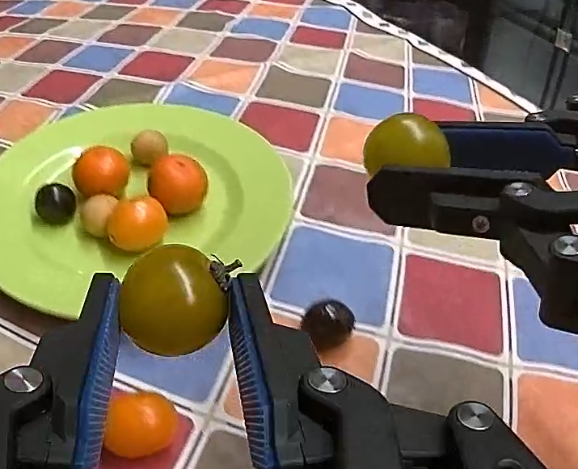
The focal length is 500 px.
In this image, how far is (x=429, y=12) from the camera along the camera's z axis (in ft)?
7.195

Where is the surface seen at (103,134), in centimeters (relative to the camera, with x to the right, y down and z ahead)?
(-14.5, -7.8, 36.3)

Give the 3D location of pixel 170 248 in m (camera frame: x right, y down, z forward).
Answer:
(-0.029, 0.004, 0.119)

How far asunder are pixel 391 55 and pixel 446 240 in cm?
30.9

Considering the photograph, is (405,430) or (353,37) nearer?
(405,430)

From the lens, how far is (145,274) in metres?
0.112

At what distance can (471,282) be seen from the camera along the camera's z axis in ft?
0.998

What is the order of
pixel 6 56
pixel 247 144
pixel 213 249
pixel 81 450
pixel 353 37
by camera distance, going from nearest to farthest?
pixel 81 450 < pixel 213 249 < pixel 247 144 < pixel 6 56 < pixel 353 37

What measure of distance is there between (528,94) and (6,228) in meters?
1.508

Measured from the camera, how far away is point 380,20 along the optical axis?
0.640 m

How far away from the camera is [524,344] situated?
0.271m

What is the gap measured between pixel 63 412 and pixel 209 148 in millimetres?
307

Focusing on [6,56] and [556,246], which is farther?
[6,56]

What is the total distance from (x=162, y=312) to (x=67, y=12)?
67.6 centimetres

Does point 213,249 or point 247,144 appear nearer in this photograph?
point 213,249

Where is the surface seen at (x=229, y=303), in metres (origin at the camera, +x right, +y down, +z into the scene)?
(-0.014, 0.017, 0.118)

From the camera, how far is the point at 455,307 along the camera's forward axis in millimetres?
289

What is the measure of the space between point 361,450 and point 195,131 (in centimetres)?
33.6

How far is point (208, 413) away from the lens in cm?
22.7

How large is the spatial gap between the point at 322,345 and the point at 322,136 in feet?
0.687

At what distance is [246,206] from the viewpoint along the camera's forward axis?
0.319m

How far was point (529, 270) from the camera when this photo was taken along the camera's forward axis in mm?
105

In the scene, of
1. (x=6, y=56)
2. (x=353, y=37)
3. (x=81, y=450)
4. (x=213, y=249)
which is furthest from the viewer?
(x=353, y=37)
